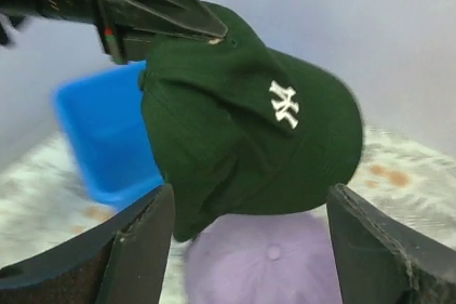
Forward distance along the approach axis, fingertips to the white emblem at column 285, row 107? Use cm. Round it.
about 14 centimetres
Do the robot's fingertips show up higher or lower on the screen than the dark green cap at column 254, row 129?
lower
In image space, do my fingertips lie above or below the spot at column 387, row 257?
above
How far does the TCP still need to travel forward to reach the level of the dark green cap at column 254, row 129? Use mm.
about 116 millimetres
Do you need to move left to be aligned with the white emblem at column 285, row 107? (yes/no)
no
